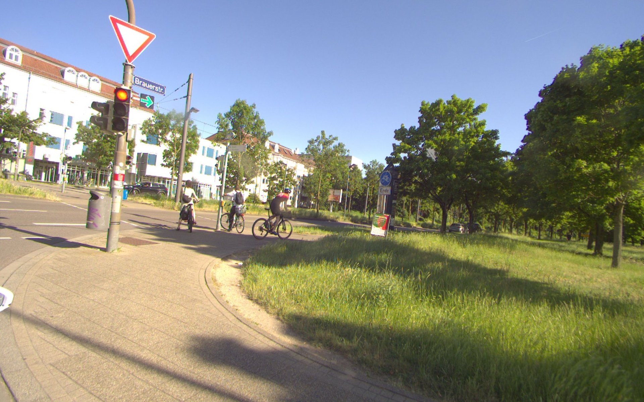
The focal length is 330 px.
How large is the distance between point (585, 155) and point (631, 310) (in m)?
12.7

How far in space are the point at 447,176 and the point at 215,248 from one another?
18498 millimetres

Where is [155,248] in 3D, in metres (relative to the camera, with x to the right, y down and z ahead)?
(-3.84, 0.85, 7.58)

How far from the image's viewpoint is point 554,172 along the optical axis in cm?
1569

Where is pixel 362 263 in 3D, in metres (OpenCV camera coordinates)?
(0.88, 1.17, 7.53)

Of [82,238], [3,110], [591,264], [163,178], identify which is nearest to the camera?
[82,238]

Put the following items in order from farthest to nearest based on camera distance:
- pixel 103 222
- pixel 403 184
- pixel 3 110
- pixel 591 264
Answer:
pixel 3 110 > pixel 403 184 > pixel 591 264 > pixel 103 222

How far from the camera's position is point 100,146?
38.9 meters

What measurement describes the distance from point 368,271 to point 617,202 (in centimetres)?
1456

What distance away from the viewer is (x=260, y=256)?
7944 millimetres

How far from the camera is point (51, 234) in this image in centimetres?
796

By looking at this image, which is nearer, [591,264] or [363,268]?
[363,268]

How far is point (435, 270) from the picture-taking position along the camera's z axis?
23.8 ft

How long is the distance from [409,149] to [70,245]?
2229 centimetres

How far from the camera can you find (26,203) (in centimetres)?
1407

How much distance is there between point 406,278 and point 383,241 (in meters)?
4.06

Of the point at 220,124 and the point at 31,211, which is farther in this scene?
the point at 220,124

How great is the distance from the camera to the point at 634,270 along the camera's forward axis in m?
13.7

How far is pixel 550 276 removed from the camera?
1011 centimetres

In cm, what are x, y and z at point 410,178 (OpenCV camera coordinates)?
(767, -272, 2921)

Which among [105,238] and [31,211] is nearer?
[105,238]

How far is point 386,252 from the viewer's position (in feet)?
30.0

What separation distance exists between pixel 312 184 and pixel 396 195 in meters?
23.1
